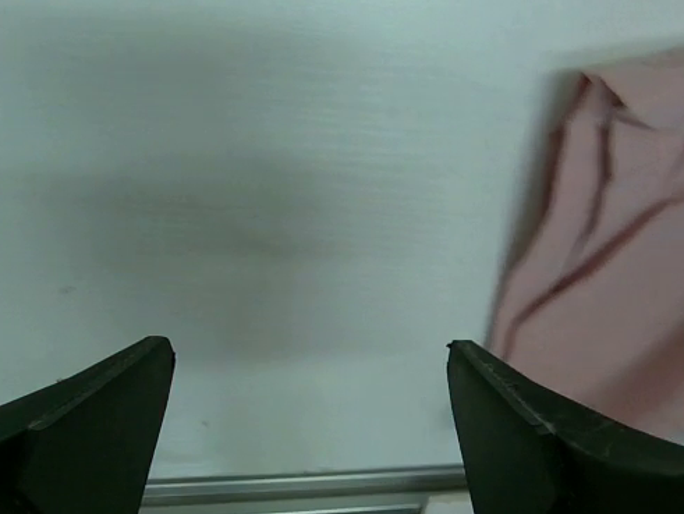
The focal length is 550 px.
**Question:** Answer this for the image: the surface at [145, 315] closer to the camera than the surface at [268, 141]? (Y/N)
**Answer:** N

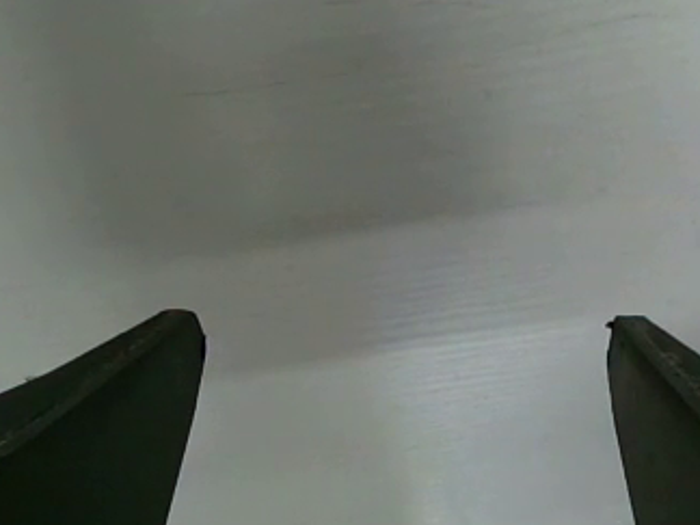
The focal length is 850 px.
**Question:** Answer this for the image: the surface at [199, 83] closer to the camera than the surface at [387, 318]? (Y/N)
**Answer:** Y

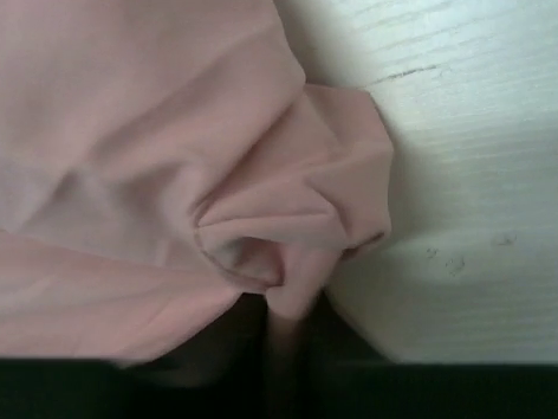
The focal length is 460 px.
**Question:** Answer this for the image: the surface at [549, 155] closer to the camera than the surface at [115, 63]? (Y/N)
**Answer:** Y

